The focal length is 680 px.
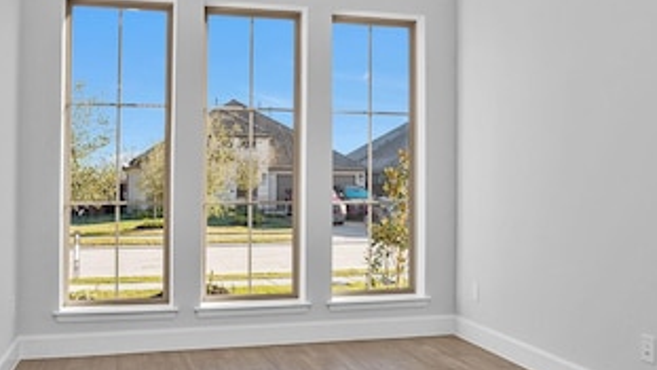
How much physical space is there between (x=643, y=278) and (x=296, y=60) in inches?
99.2

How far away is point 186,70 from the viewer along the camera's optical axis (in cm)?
426

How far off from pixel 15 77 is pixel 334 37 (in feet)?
6.58

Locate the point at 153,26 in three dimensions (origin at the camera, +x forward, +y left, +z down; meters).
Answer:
(4.31, 1.11, -1.00)

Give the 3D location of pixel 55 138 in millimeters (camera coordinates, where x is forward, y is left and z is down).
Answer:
(4001, 1611, -272)

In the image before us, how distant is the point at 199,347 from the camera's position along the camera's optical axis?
4194 mm

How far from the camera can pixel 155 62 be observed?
170 inches

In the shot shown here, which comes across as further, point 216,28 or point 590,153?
point 216,28

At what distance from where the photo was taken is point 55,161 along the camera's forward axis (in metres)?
4.00

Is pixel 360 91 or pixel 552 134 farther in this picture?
pixel 360 91

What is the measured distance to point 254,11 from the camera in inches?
176

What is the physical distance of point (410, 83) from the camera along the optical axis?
476 centimetres

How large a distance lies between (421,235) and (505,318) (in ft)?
2.78

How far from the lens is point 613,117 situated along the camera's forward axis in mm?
3239

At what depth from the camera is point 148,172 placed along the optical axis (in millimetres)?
4278

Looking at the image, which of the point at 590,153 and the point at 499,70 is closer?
the point at 590,153

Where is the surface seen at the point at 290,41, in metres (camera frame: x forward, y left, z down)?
(4.55, 0.26, -0.95)

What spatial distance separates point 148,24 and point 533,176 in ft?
8.24

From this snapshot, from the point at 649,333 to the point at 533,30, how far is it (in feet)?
5.73

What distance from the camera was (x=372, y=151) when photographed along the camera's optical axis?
4683mm

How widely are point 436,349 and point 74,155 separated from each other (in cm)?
254
